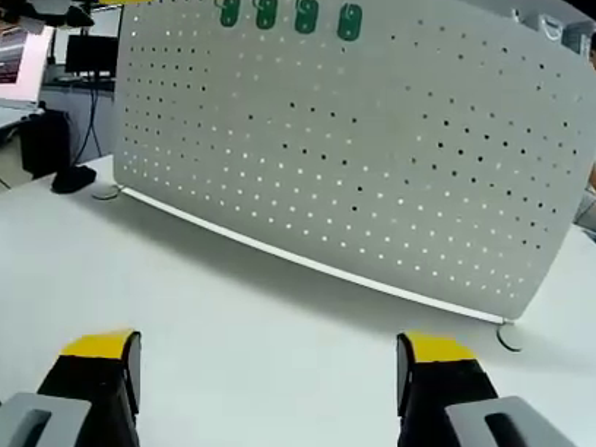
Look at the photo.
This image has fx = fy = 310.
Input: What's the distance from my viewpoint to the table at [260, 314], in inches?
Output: I'd say 12.9 in.
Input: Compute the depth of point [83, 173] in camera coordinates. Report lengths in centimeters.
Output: Roughly 49.5 cm.
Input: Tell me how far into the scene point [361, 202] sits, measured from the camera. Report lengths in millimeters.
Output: Somewhere near 369 mm.
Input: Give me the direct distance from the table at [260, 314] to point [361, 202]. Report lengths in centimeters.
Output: Around 17.6 cm.
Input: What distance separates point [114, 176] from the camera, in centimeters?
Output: Maybe 49.3 cm.
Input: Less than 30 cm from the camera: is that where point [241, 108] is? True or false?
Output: False
